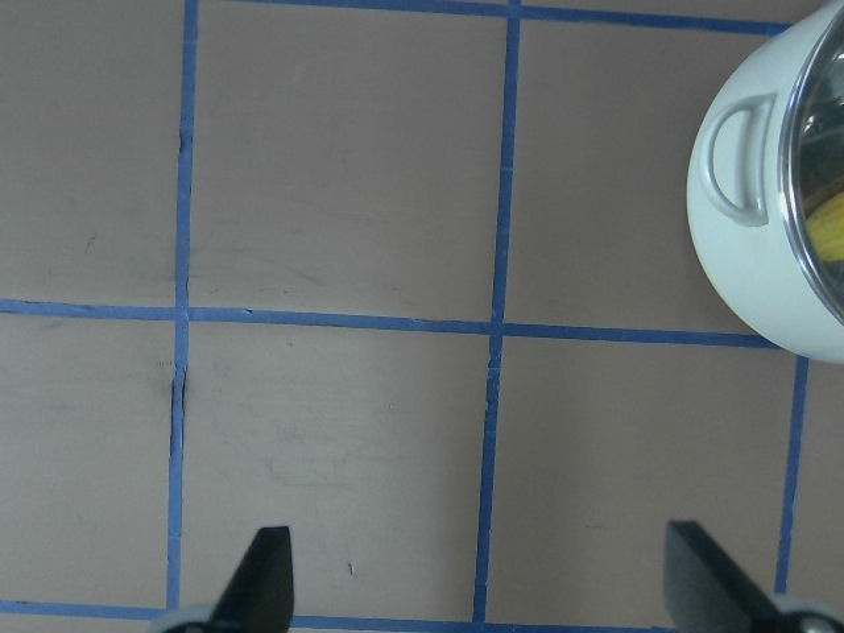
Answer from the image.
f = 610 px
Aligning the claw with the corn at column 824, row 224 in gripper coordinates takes 26.0 centimeters to the right and 9.4 centimeters up.
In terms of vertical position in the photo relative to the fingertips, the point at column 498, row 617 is further down.
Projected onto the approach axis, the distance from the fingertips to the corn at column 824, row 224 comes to 26.5 centimeters.
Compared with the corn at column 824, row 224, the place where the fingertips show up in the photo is lower.
